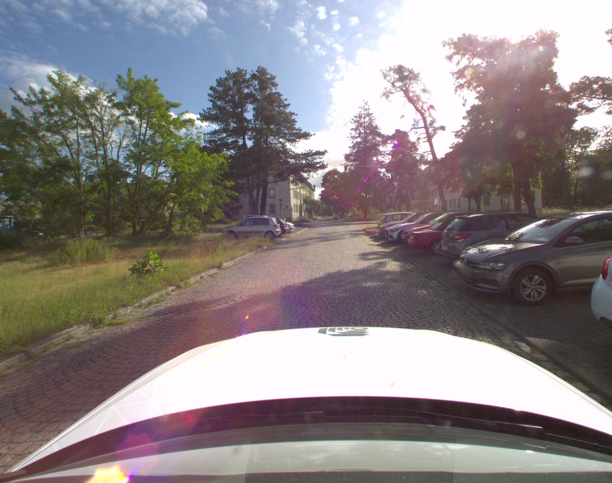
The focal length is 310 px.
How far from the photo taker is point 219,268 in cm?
999

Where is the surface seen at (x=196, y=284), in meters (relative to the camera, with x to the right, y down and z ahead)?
(-2.58, 0.98, 7.83)

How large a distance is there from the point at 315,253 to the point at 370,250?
2323 millimetres

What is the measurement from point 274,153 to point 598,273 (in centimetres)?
3736

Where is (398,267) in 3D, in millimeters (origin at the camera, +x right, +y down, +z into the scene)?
(2620, 716, 8424)

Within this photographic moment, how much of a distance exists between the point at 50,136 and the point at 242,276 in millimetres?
19033

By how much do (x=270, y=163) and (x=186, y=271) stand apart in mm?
32454

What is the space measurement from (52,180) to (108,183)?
251 centimetres

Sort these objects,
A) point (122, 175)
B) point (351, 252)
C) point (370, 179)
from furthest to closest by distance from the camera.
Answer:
1. point (370, 179)
2. point (122, 175)
3. point (351, 252)

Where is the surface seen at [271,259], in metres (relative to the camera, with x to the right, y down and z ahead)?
(-1.12, 0.60, 10.85)

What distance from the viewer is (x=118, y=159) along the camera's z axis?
2089 cm

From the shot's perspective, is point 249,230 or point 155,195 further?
point 249,230

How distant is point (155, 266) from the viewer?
26.0 feet

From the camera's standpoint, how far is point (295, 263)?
31.7 ft

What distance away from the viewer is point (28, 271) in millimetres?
10118

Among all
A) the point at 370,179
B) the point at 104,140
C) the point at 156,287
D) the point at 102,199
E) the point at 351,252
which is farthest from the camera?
the point at 370,179

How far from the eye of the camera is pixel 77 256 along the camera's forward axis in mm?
11001

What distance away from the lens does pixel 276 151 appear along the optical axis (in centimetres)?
3874

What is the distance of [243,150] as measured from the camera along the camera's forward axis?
3526cm

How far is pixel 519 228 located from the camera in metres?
5.93

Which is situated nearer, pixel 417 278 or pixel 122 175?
pixel 417 278

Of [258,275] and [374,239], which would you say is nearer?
[258,275]

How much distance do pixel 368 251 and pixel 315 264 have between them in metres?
3.52
